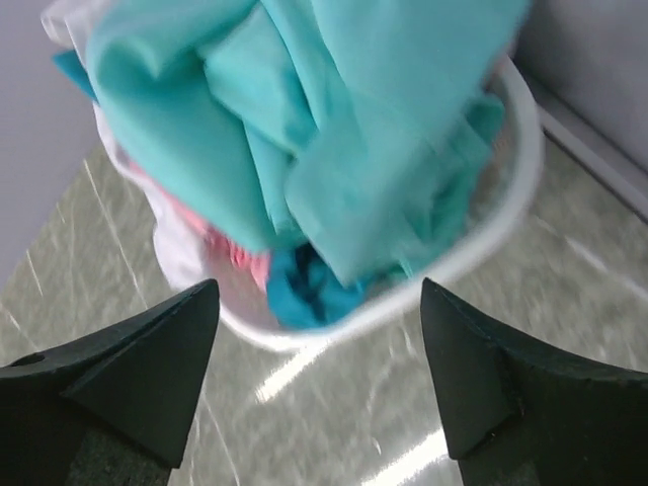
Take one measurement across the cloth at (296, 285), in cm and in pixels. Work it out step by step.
Actual size ≈ 5.8 cm
Endpoints: (270, 269), (345, 315)
Size in pixels = sqrt((345 - 270)^2 + (315 - 269)^2) = 88 px
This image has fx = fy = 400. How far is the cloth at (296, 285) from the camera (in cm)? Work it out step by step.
Depth = focal length * actual size / size in pixels = 400 * 5.8 / 88 = 26.4 cm
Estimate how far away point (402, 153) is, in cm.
17.8
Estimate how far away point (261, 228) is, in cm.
21.6
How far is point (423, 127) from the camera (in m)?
0.17
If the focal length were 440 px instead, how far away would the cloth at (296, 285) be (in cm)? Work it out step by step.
Depth = focal length * actual size / size in pixels = 440 * 5.8 / 88 = 29.0 cm
